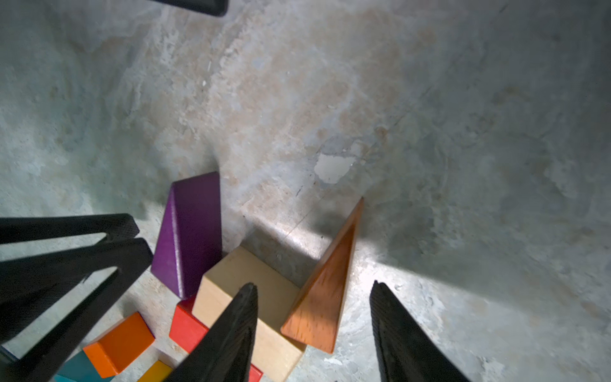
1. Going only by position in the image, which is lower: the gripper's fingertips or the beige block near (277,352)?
The beige block near (277,352)
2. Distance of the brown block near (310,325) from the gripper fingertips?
0.7 cm
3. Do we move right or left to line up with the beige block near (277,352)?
Left
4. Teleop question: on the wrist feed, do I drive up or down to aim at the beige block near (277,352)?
Down
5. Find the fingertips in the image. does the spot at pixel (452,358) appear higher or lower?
Lower
